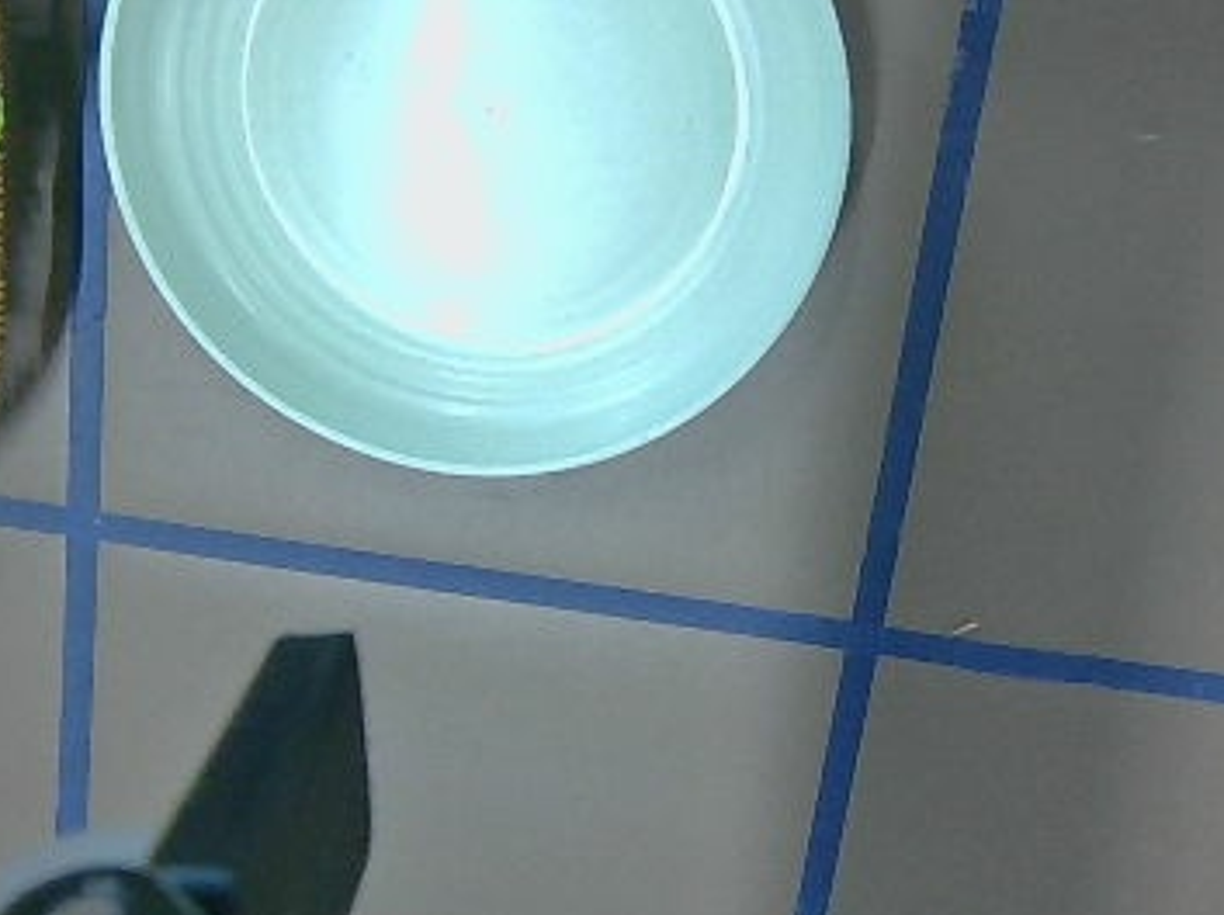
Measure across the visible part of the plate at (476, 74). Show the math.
Actual size ≈ 19.6 cm
Edges: (102, 100), (847, 100)
Size in pixels = 847 - 102 = 745 px
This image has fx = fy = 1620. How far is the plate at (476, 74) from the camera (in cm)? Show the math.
Depth = focal length × actual size / size in pixels = 1620 × 19.6 / 745 = 42.6 cm
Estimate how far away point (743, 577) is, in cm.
48.6
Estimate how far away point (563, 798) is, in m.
0.510
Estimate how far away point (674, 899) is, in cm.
51.9
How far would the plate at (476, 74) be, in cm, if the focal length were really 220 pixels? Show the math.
Depth = focal length × actual size / size in pixels = 220 × 19.6 / 745 = 5.8 cm
